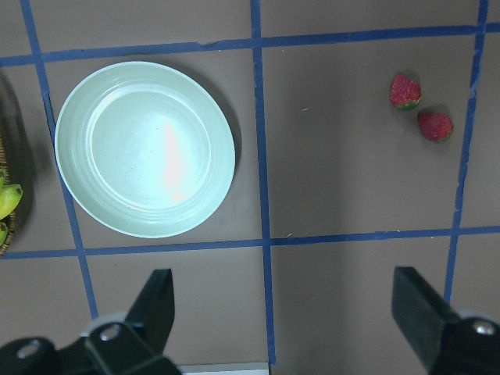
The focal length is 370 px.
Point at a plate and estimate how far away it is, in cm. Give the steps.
Position in the image: (144, 144)
Endpoints: (79, 84), (210, 215)
Apparent span = sqrt((210 - 79)**2 + (215 - 84)**2) = 185 px
True span ~ 19.8 cm
Distance = focal length * true span / apparent span = 370 * 19.8 / 185 = 39.6 cm
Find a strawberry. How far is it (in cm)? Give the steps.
Position in the image: (405, 95)
Endpoints: (390, 86), (420, 101)
Apparent span = sqrt((420 - 390)**2 + (101 - 86)**2) = 34 px
True span ~ 3.4 cm
Distance = focal length * true span / apparent span = 370 * 3.4 / 34 = 37.0 cm
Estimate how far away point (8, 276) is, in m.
0.482
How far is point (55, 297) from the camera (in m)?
0.493
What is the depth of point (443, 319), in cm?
10.7
